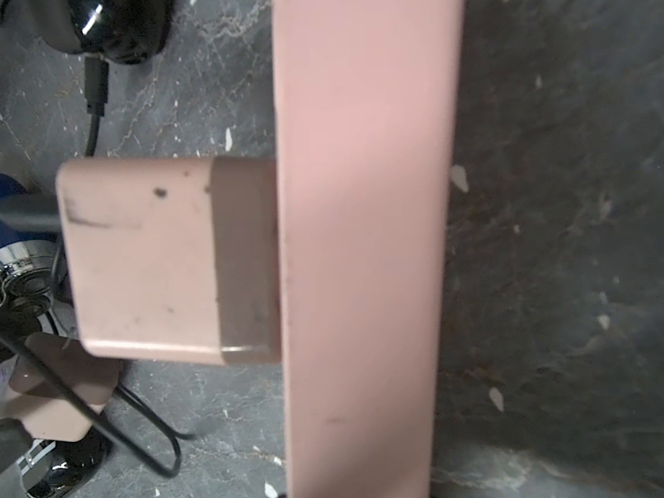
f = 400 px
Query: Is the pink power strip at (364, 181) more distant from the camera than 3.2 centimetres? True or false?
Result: true
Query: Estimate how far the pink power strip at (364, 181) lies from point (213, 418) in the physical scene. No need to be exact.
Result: 16 centimetres
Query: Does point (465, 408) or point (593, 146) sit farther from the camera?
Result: point (465, 408)
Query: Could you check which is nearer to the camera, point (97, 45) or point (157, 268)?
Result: point (157, 268)
